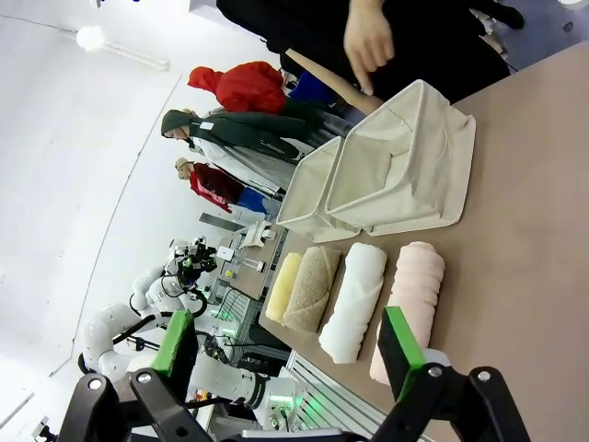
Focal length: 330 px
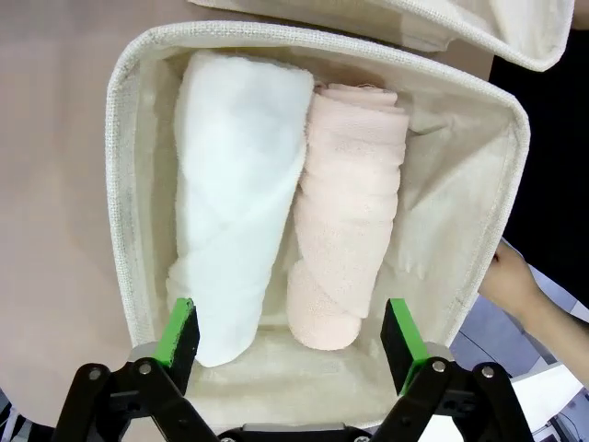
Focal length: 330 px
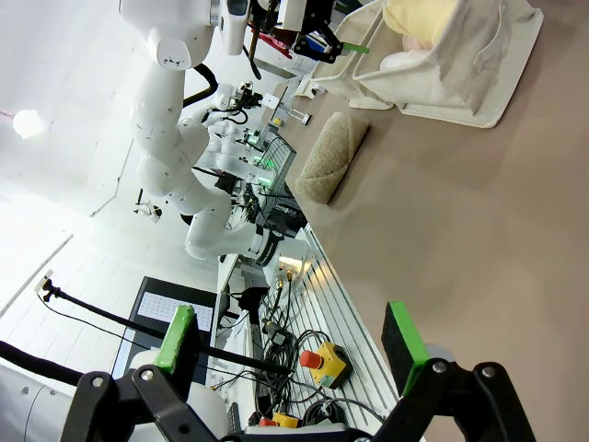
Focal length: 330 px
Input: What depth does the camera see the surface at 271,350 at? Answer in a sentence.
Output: It's 3.4 feet away.
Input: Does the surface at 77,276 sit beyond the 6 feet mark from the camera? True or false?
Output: true
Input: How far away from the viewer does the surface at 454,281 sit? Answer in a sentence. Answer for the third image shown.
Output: That's 1.1 feet.
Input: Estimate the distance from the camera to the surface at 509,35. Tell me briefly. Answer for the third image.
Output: Depth: 1.1 feet.
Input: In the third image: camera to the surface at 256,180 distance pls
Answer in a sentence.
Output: It's about 7.5 feet away.
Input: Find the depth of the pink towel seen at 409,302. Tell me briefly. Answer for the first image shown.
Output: Close to 1.5 feet.
